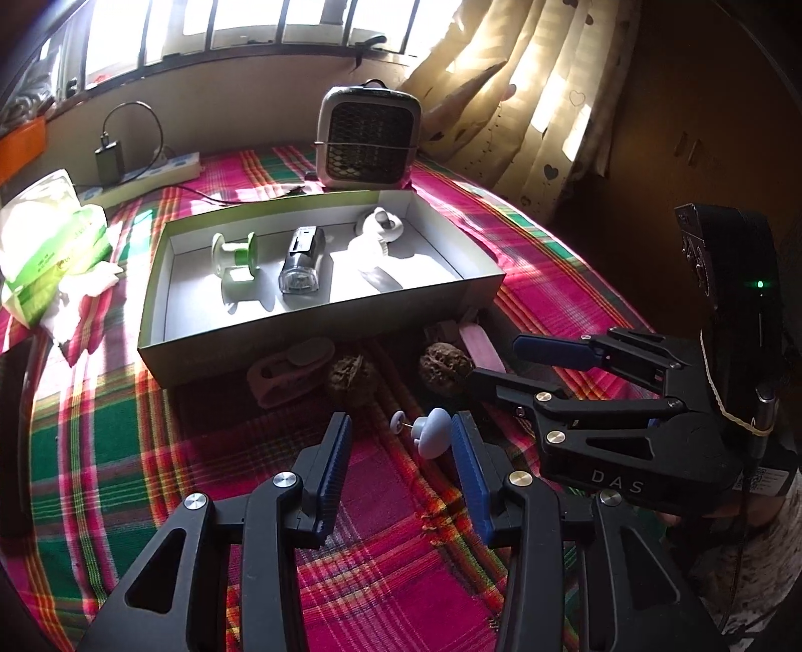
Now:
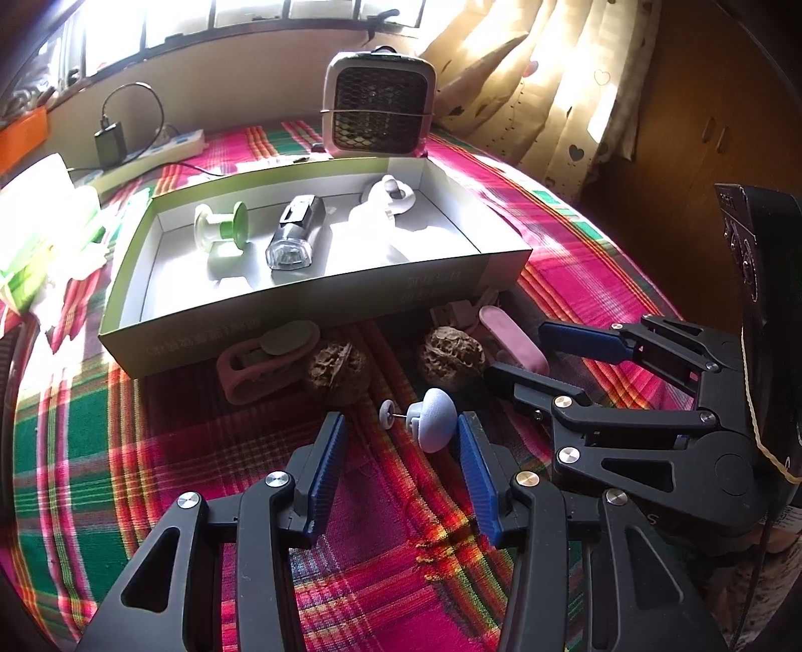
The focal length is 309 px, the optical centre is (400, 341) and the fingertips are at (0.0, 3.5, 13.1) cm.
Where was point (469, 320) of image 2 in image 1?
[455, 336]
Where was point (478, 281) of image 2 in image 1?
[461, 303]
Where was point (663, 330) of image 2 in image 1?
[628, 339]
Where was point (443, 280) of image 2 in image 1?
[432, 303]
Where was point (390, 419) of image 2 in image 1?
[399, 426]
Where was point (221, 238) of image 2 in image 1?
[235, 265]
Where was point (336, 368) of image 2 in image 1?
[351, 375]
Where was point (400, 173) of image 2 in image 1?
[390, 204]
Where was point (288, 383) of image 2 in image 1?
[311, 388]
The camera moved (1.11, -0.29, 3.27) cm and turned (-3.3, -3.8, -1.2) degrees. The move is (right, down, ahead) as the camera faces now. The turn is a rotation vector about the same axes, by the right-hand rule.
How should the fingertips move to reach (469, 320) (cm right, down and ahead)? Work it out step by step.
Match in image 1: (455, 336)
Lens distortion: small
Without the rotation = (455, 336) rotated by (3.3, 3.8, 1.2) degrees = (477, 319)
Shift in x = 477 - 469 = 8 px, too small to triangulate
Depth by eye ≈ 15.4 cm
Right of the camera = (x - centre x) × depth / focal length = (469 - 400) × 15.4 / 309 = 3.4 cm
Down from the camera = (y - centre y) × depth / focal length = (320 - 341) × 15.4 / 309 = -1.0 cm
From the fingertips = (right, down, depth) - fingertips = (3.4, -1.0, 15.4) - (0.0, 3.5, 13.1) = (3.4, -4.5, 2.3) cm
Between the fingers? no
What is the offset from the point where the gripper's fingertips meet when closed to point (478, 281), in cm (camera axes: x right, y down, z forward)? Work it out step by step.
Match in image 1: (461, 303)
Lens distortion: small
Without the rotation = (461, 303) rotated by (3.3, 3.8, 1.2) degrees = (484, 286)
Shift in x = 484 - 478 = 6 px, too small to triangulate
Depth by eye ≈ 17.3 cm
Right of the camera ≈ 4.5 cm
Down from the camera ≈ -3.5 cm
From the fingertips = (right, down, depth) - fingertips = (4.5, -3.5, 17.3) - (0.0, 3.5, 13.1) = (4.5, -7.0, 4.2) cm
Between the fingers? no
